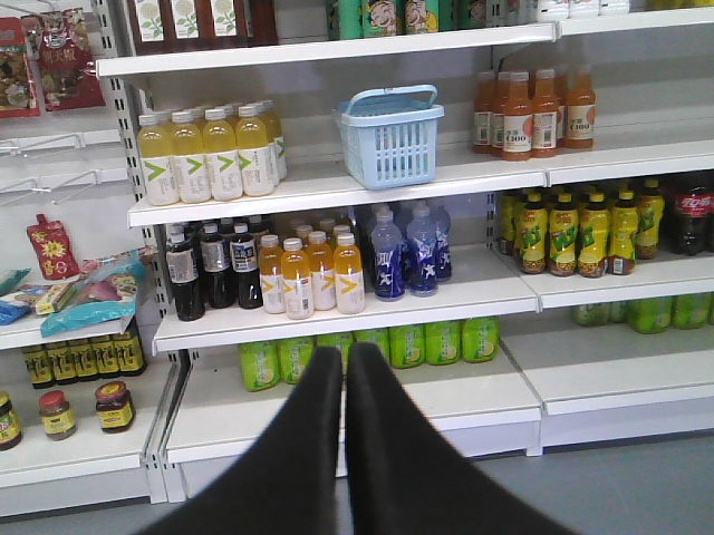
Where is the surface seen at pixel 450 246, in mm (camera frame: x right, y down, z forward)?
(313, 4, 1605)

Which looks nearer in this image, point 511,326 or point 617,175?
point 617,175

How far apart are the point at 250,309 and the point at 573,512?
0.84 m

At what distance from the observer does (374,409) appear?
0.292 ft

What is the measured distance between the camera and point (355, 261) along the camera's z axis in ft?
4.04

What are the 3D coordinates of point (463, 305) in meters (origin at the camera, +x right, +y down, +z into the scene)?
(0.279, 0.139, 1.272)

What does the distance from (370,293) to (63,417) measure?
0.78 meters

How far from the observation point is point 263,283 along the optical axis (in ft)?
4.20

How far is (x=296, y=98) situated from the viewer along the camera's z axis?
142.9 cm

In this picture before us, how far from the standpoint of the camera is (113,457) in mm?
1250

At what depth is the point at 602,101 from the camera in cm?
148.6

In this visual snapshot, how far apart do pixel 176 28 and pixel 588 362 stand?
1.26m

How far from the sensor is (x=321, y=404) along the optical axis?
0.308 ft

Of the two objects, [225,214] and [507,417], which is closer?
[225,214]

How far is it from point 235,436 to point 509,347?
77.4 cm

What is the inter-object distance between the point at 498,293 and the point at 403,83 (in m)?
0.59

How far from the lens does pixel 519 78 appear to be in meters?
1.23

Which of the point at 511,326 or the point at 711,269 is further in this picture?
the point at 511,326

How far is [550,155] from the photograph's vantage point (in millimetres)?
1286

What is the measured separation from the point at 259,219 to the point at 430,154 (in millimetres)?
466

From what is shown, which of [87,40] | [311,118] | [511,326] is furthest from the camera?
[511,326]

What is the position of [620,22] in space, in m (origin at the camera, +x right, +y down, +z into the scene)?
(0.537, -0.432, 1.070)

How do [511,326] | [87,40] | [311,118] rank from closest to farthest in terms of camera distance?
[87,40]
[311,118]
[511,326]
